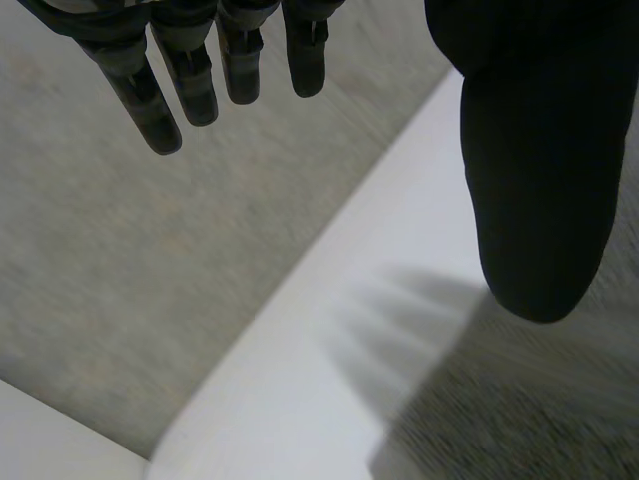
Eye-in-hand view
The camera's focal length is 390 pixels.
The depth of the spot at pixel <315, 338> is 36 centimeters.
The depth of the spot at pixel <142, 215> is 51 centimeters.
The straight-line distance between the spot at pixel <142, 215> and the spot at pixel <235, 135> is 16 centimeters.
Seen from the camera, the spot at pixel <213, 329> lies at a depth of 55 centimeters.
